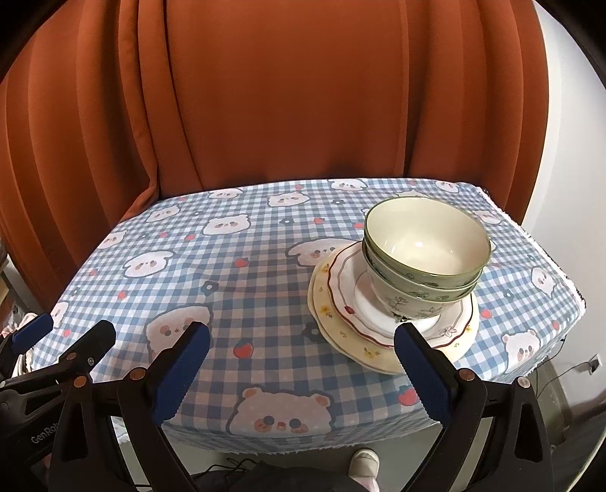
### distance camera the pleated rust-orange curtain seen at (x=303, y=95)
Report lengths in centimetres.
48 centimetres

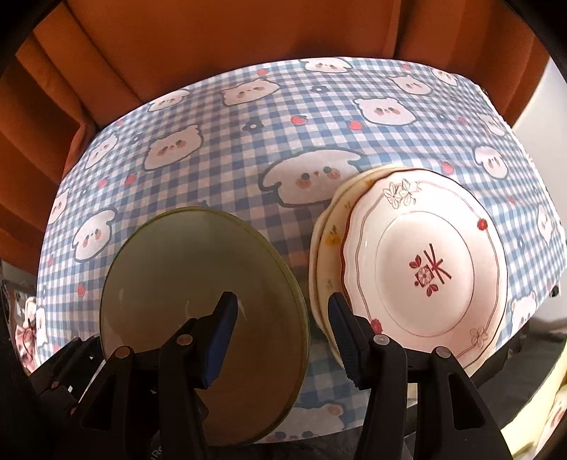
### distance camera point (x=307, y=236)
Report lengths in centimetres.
21 centimetres

